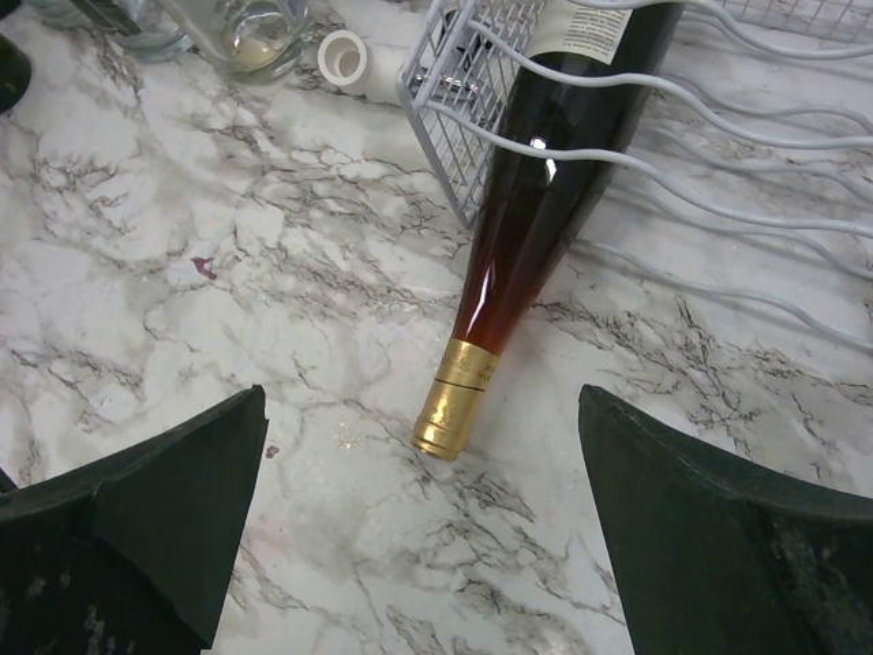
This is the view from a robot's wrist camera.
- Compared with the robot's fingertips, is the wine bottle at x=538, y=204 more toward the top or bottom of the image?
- Top.
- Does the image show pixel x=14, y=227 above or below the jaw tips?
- Above.
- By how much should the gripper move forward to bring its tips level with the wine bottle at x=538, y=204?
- 14.9 cm.
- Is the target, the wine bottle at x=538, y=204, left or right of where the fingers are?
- Right.
